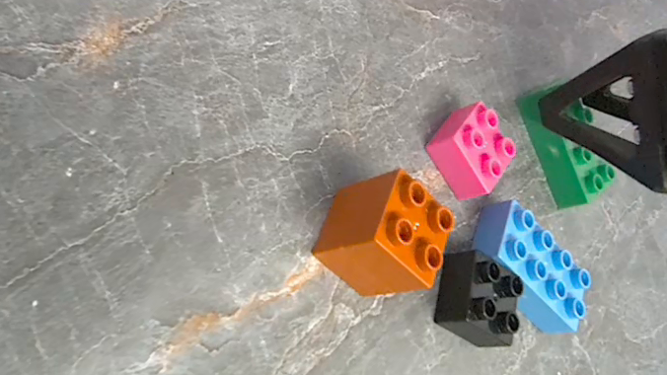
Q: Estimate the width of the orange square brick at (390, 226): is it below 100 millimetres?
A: Yes.
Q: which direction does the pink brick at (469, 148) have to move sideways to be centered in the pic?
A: Left.
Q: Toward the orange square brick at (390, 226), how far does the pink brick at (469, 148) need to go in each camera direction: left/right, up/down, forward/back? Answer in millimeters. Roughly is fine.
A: 45 millimetres to the left, 27 millimetres down, 64 millimetres back.
